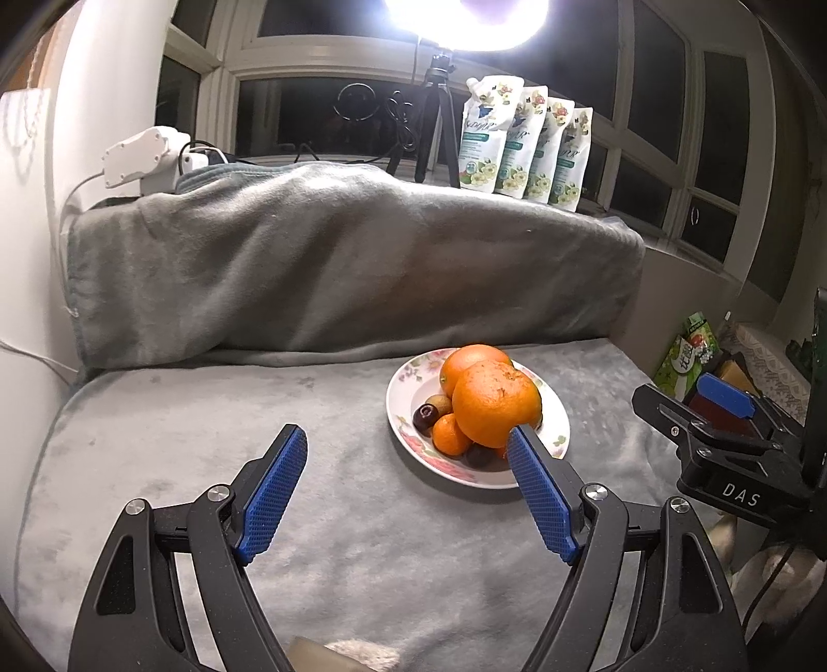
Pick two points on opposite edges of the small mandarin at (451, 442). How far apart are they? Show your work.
True size ~ 3.7 cm
Edge pixels: (437, 421), (461, 456)
Size in pixels = sqrt((461 - 437)**2 + (456 - 421)**2) = 42 px
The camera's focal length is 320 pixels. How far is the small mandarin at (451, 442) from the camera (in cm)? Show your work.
Depth = focal length * true size / size in pixels = 320 * 3.7 / 42 = 28.2 cm
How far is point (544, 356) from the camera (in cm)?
42.0
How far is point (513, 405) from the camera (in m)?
0.212
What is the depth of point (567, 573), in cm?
17.3
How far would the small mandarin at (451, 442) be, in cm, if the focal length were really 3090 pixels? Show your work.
Depth = focal length * true size / size in pixels = 3090 * 3.7 / 42 = 272.2 cm
